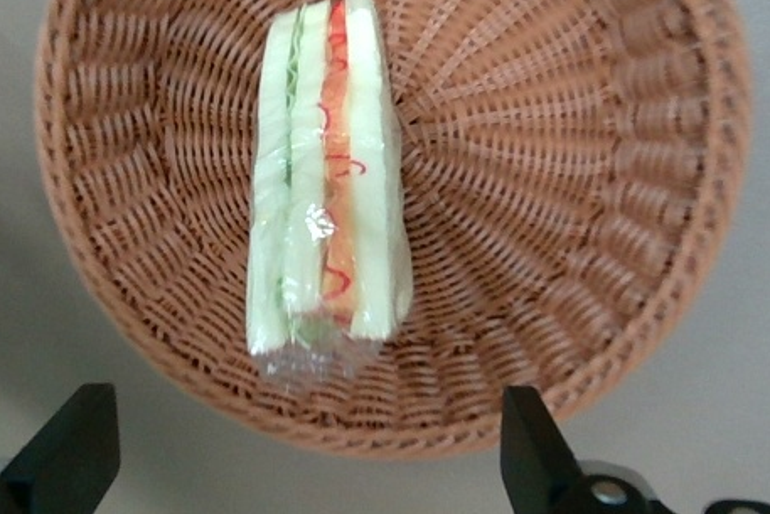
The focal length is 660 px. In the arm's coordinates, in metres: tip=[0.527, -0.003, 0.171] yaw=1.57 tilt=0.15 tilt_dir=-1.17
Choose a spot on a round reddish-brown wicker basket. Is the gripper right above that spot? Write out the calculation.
Round reddish-brown wicker basket: at (614, 93)
Where the gripper would land: (346, 313)
Error right in the image ≈ 0.104 m
Error up in the image ≈ 0.062 m
Image right, in the arm's axes = (cos(yaw), sin(yaw)) = (cos(1.57), sin(1.57)) = (0.001, 1.000)
Image up, in the arm's axes = (-sin(yaw), cos(yaw)) = (-1.000, 0.001)
Move = error right · image right + error up · image up = 0.104 · (0.001, 1.000) + 0.062 · (-1.000, 0.001) = (-0.062, 0.104) m
Target = tip + move = (0.527, -0.003) + (-0.062, 0.104) = (0.465, 0.101) m
Length of the move = √((-0.062)² + 0.104²) = 0.121 m
Lined up (within 0.02 m)? 0.121 ≥ 0.02, so no
